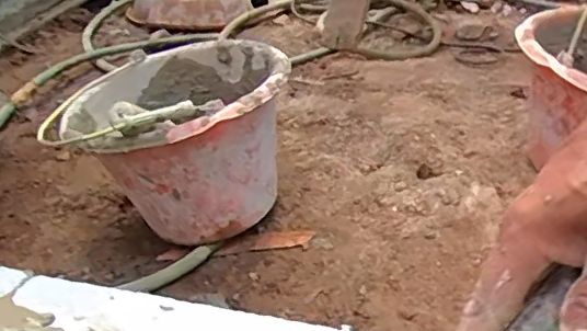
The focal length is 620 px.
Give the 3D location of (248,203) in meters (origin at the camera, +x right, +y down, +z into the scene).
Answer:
(-0.061, 0.051, 0.835)

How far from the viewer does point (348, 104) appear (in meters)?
1.193

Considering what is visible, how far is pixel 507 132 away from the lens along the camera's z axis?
3.537 ft

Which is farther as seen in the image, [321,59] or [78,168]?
[321,59]

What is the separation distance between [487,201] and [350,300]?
260mm

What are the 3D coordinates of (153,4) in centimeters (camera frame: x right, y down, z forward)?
(-37.8, -43.4, 168.5)

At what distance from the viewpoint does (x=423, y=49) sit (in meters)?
1.449

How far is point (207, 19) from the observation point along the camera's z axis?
1672mm

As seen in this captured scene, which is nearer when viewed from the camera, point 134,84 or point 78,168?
point 134,84

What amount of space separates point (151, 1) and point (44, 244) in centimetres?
97.2

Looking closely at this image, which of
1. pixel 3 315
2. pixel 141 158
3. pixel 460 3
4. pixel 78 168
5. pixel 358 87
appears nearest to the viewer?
pixel 3 315

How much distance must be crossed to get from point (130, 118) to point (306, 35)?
2.994ft

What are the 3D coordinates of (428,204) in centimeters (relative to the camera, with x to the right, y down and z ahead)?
(19.4, 5.6, 89.3)

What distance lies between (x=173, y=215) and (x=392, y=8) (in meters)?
1.057

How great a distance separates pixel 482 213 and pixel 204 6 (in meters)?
1.056

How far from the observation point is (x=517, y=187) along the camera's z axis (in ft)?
2.995

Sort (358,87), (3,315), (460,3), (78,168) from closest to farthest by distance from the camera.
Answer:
1. (3,315)
2. (78,168)
3. (358,87)
4. (460,3)

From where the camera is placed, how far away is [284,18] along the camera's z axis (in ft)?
5.551

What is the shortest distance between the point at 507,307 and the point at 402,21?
1374 millimetres

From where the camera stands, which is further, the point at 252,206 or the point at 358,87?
the point at 358,87

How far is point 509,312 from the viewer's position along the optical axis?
29.2cm

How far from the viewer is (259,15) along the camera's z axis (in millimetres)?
1688

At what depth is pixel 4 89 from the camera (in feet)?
4.560
